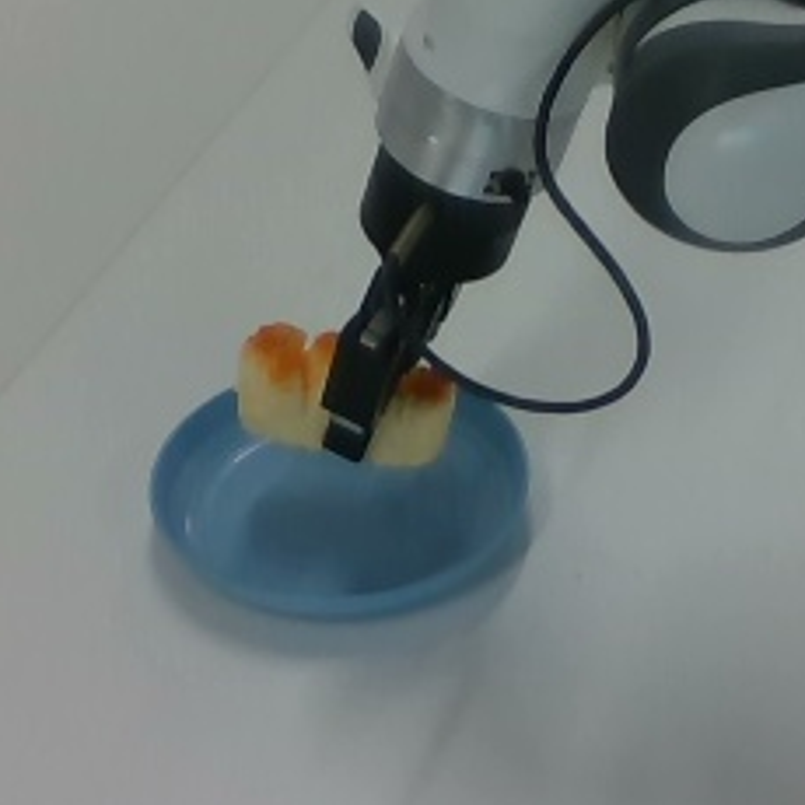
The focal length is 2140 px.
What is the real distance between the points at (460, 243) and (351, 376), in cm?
8.1
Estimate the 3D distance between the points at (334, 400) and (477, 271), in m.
0.094
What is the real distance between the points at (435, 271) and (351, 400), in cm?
8.0
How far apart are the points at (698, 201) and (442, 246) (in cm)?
16.9
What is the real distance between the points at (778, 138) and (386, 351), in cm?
23.4
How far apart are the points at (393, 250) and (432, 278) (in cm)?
2.2
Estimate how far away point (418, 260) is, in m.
0.964
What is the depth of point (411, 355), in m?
1.007
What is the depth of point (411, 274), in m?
0.969
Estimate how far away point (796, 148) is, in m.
0.802
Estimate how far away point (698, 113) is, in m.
0.802
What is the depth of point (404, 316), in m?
0.980
